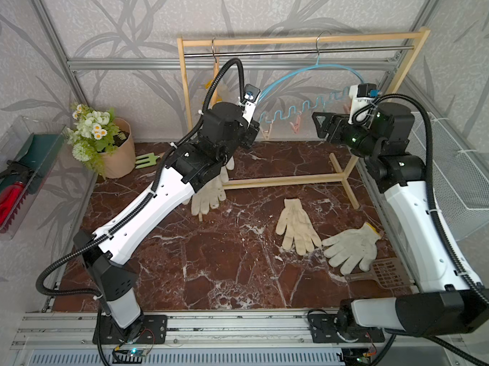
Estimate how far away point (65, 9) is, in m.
0.834
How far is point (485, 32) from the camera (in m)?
0.672
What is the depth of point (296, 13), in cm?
85.8
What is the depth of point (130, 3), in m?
0.828
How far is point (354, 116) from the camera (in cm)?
59.6
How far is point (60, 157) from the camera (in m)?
0.768
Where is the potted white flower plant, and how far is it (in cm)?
(105, 141), 88.8 cm
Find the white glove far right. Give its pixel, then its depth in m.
(347, 248), 0.906 m
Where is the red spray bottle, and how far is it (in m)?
(7, 203), 0.608 m
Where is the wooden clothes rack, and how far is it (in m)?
(423, 32), 0.638 m
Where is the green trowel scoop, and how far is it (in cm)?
(35, 156), 73.9 cm
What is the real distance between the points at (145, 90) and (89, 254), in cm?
74.7
